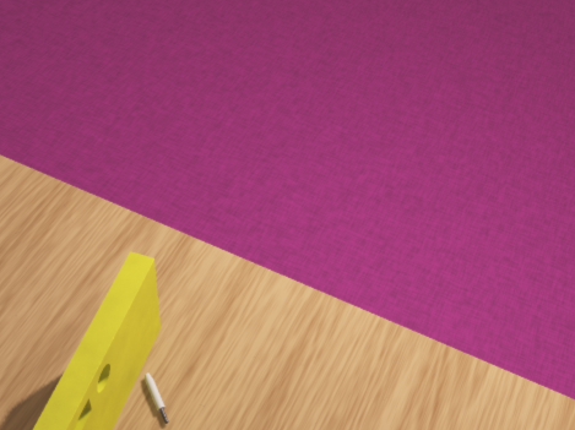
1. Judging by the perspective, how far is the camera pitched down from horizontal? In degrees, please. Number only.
49
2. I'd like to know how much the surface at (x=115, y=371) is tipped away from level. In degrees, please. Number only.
90
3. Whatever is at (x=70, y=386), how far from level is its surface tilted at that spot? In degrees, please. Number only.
0
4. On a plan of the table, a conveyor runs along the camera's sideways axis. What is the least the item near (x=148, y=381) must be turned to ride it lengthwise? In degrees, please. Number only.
64
